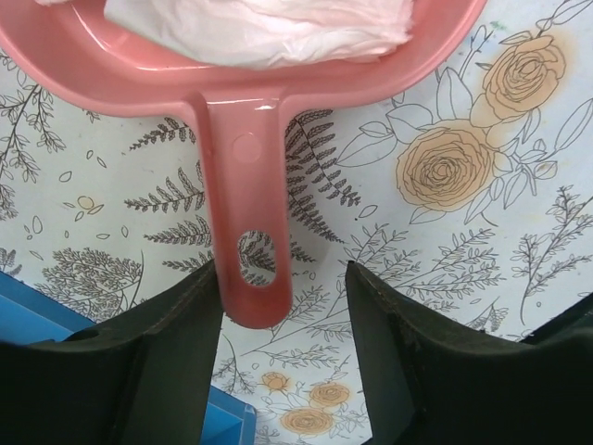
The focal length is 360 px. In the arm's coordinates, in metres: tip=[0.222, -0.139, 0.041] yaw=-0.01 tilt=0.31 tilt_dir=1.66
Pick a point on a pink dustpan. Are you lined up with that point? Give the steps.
Pink dustpan: at (99, 67)
Spot straight below the gripper: (285, 269)
Gap right in the picture ~ -0.059 m
Gap up in the picture ~ 0.076 m
Picture right, in the arm's axes = (cos(yaw), sin(yaw)) = (cos(-0.01), sin(-0.01)) = (1.000, -0.010)
Picture up, in the arm's axes = (-sin(yaw), cos(yaw)) = (0.010, 1.000)
Move = gap right * picture right + gap up * picture up = -0.059 * (1.000, -0.010) + 0.076 * (0.010, 1.000) = (-0.058, 0.077) m
Goal = tip + move = (0.222, -0.139) + (-0.058, 0.077) = (0.164, -0.062) m
Length of the move = sqrt((-0.058)**2 + 0.077**2) = 0.096 m
Lined up (within 0.02 m)? 0.096 >= 0.02, so no
